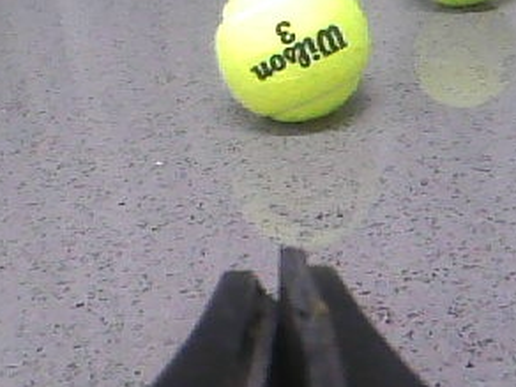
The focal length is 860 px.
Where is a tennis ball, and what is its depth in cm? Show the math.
Location: (294, 36)
Edges: (222, 23), (364, 66)
Span in the image = sqrt((364 - 222)^2 + (66 - 23)^2) = 148 px
Physical span: about 6.4 cm
Depth = focal length * physical span / span in the image = 860 * 6.4 / 148 = 37.2 cm
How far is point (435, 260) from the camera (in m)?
0.280
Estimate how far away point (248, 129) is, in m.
0.393
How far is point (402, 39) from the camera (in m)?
0.487
